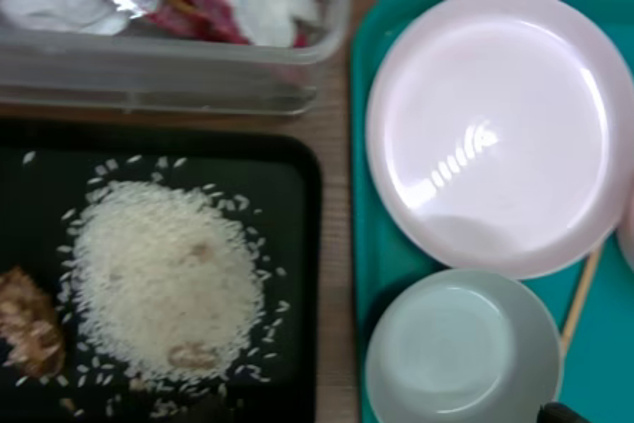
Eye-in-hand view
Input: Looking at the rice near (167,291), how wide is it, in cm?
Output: I'd estimate 10.9 cm.
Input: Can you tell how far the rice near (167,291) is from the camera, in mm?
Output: Approximately 283 mm.
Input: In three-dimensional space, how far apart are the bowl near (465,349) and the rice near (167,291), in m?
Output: I'd say 0.195 m.
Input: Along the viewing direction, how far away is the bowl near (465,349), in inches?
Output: Approximately 12.4 in.
